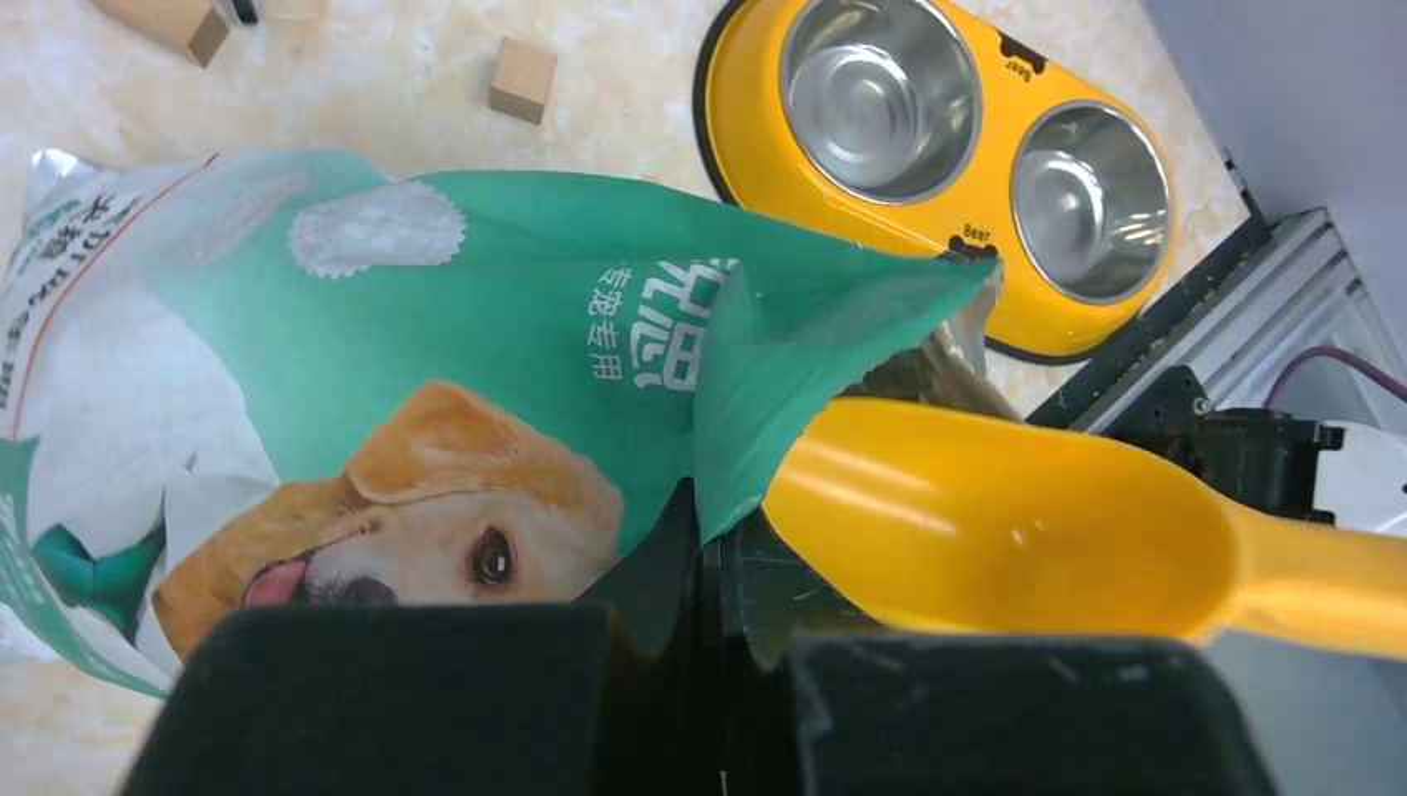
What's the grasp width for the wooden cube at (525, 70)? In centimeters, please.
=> 2.9 cm
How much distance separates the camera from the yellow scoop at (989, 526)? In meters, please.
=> 0.194 m
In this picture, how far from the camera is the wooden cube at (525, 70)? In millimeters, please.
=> 388 mm
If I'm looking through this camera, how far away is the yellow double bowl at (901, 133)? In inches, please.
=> 19.0 in
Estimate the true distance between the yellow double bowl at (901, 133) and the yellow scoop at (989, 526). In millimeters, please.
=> 363 mm
